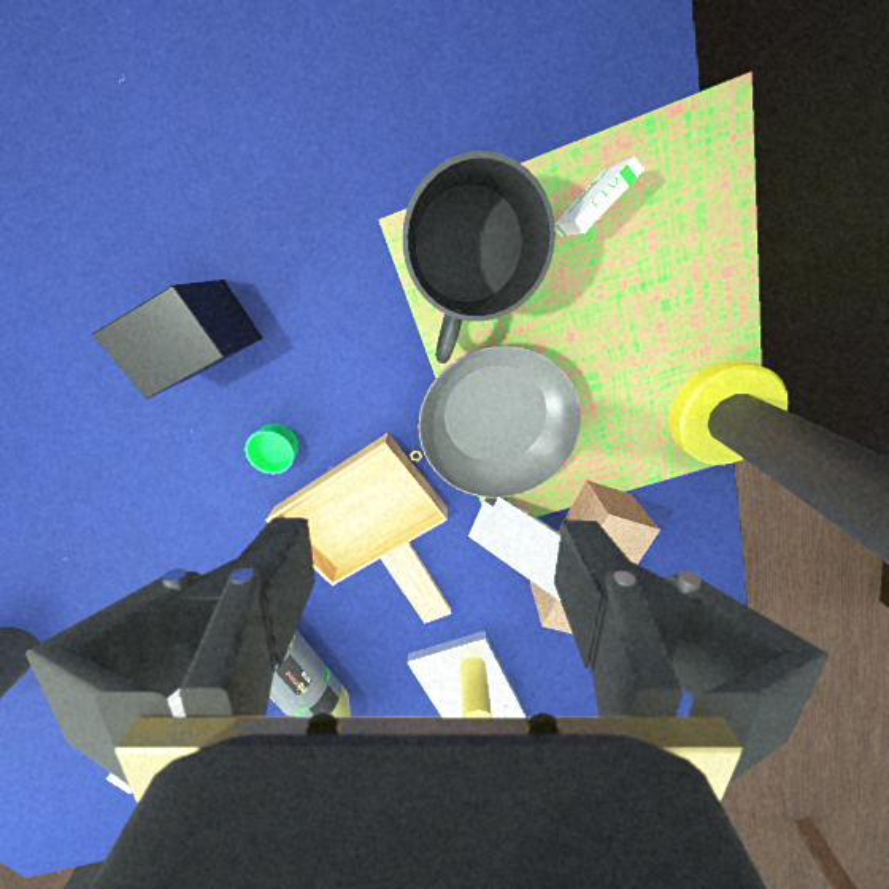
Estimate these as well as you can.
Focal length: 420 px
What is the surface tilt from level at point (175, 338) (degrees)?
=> 0
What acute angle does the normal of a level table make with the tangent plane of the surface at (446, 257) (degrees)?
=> 90
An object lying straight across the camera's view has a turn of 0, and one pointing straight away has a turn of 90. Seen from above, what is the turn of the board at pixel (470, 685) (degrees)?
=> 68
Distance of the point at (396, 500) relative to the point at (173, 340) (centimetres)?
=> 22.1
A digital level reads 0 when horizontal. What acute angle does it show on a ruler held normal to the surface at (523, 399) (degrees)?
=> 90
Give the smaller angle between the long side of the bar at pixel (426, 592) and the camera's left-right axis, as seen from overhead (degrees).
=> 65
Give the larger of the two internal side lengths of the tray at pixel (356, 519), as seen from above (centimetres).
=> 13.4
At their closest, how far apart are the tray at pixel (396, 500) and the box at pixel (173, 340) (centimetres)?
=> 12.4
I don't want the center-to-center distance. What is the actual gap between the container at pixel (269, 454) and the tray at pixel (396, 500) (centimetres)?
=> 2.8
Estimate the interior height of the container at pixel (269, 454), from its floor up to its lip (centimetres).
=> 1.5
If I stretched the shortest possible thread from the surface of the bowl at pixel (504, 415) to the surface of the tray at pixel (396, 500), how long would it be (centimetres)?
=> 2.4
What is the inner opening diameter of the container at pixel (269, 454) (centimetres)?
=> 3.7
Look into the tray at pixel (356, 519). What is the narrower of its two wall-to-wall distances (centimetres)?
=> 9.0
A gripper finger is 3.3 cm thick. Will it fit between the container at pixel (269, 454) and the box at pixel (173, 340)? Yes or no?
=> yes
